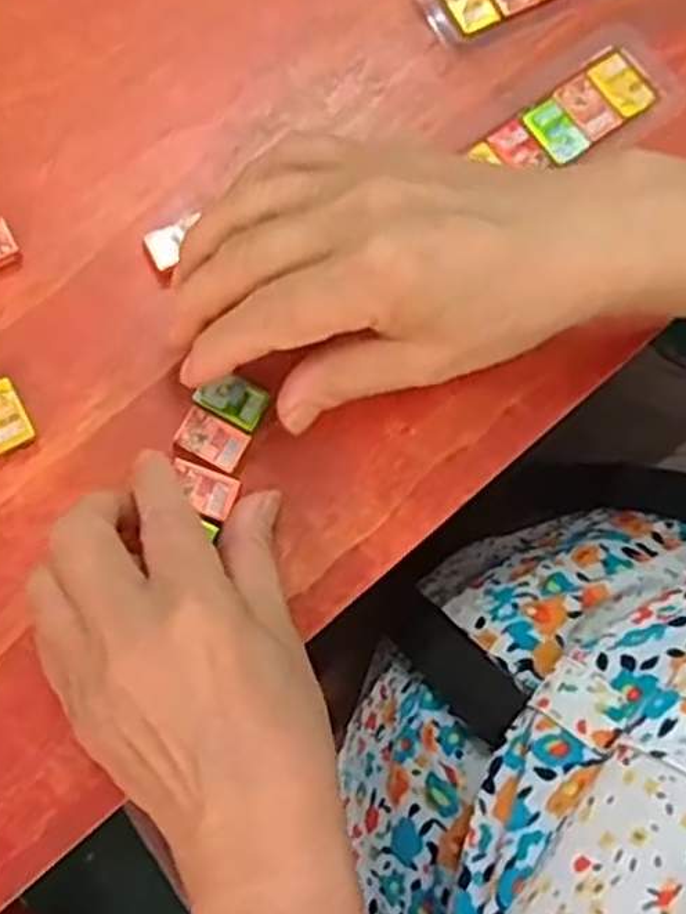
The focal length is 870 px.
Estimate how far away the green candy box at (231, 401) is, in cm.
32.2
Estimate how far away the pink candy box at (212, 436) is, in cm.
32.0
